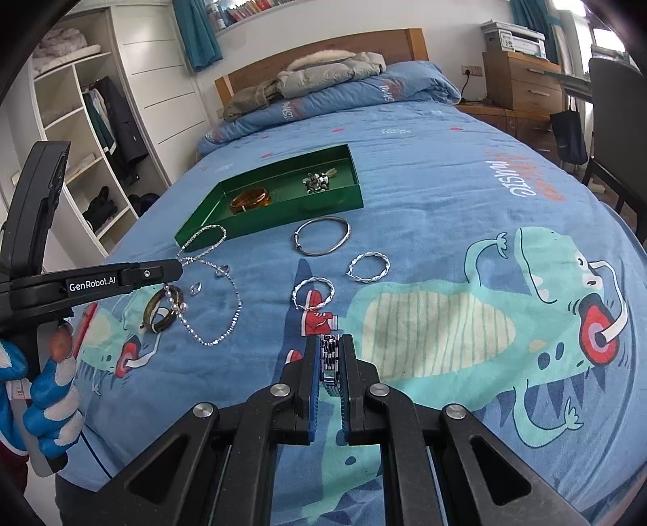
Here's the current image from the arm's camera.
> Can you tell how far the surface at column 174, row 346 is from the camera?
24.0 cm.
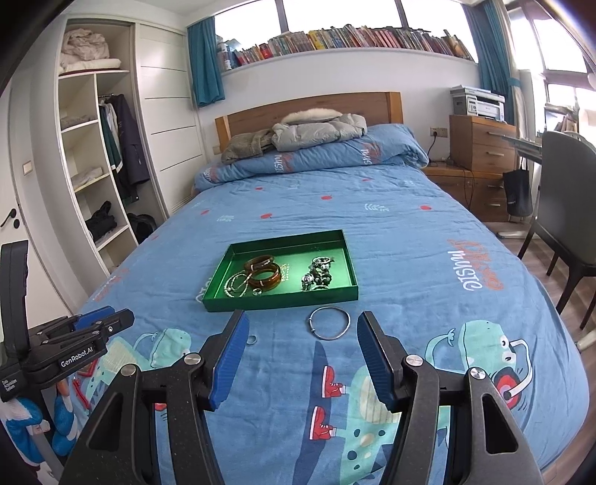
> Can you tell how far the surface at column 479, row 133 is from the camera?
111.8 cm.
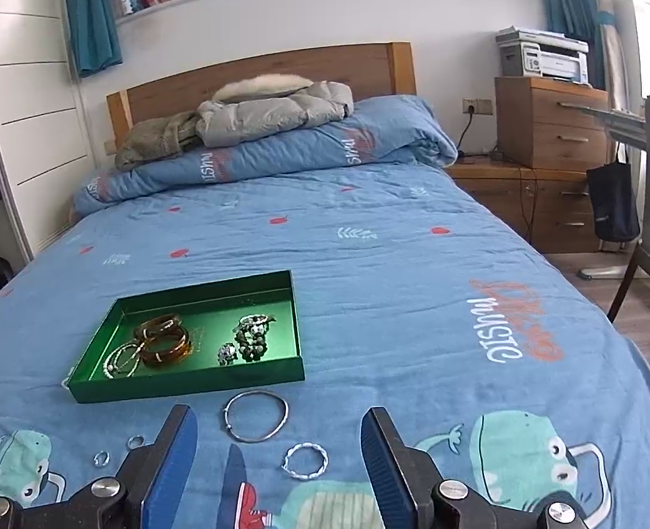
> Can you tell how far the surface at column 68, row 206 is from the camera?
165.9 cm.
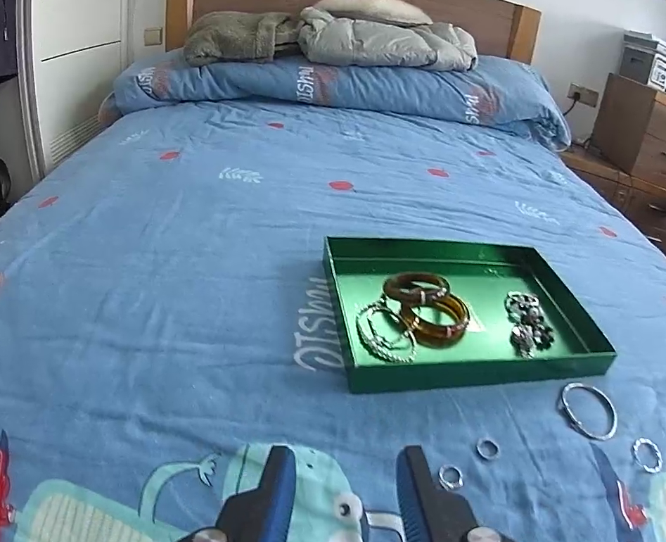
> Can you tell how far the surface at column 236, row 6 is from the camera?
153.6 cm.
